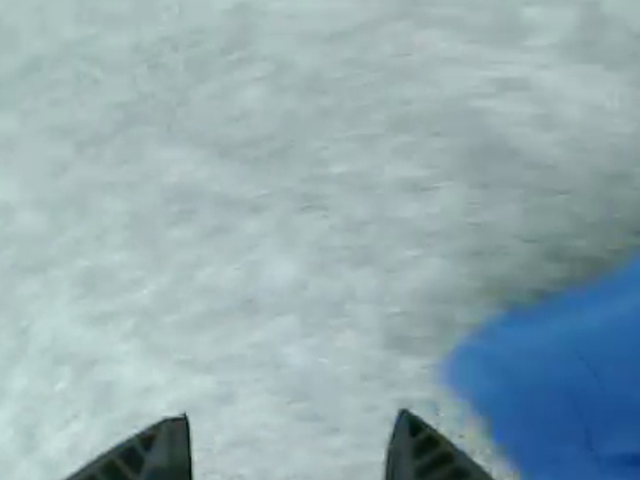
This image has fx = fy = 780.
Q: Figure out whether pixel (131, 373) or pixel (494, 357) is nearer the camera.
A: pixel (494, 357)
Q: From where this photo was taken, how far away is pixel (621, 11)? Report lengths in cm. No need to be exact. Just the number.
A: 24
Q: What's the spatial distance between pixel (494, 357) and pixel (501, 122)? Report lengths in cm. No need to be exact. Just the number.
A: 7
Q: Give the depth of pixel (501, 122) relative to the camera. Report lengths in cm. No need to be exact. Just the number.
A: 24
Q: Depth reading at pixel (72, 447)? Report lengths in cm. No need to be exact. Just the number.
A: 25
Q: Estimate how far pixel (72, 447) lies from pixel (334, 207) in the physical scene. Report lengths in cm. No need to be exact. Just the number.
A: 12
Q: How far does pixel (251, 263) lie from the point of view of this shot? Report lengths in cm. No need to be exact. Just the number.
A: 25
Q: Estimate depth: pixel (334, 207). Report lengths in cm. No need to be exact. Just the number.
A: 25
